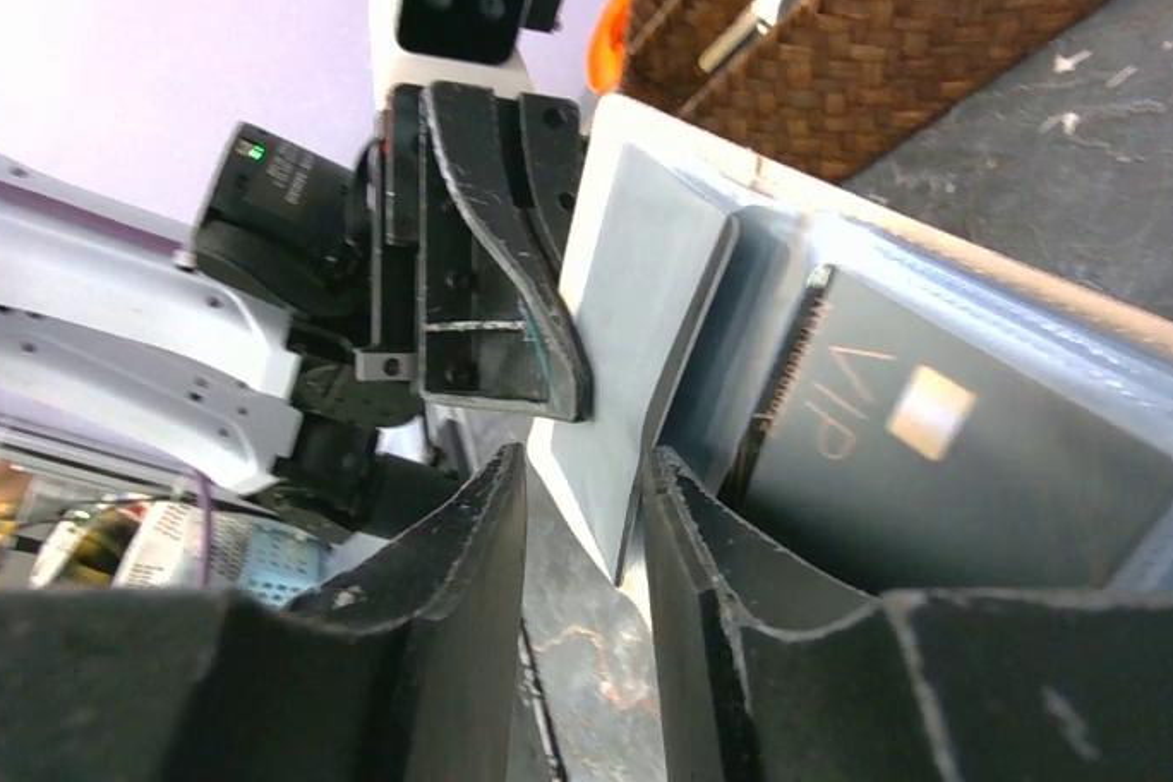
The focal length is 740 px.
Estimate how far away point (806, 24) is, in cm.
26.0
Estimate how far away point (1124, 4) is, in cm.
23.6
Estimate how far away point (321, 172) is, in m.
0.29
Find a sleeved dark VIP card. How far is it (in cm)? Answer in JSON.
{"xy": [932, 457], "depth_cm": 10.0}
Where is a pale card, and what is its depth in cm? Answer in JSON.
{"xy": [631, 319], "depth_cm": 15.8}
